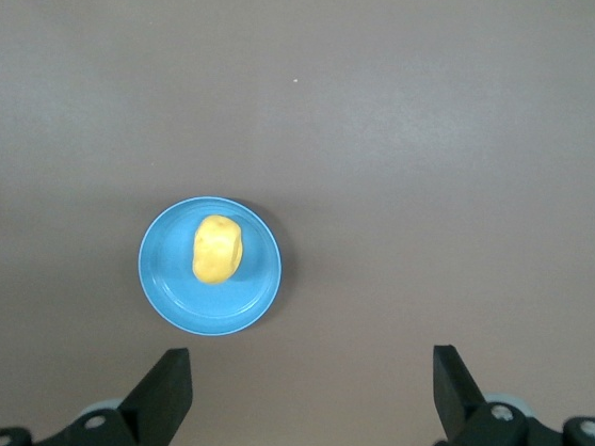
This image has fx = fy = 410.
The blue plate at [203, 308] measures 0.196 m across.
